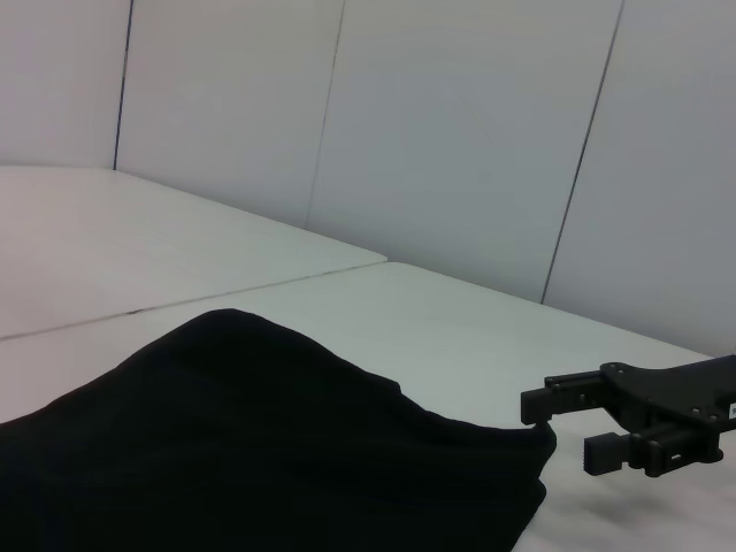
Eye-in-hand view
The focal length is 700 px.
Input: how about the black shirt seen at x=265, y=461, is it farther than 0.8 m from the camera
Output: No.
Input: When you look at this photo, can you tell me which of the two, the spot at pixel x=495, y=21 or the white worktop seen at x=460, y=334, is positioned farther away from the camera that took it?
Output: The spot at pixel x=495, y=21.
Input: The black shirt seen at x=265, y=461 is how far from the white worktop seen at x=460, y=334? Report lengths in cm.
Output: 35.6 cm.
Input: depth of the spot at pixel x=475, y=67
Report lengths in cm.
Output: 88.8 cm.
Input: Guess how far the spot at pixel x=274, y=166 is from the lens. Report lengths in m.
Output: 1.047 m.
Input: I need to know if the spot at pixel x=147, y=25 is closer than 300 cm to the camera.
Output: Yes.
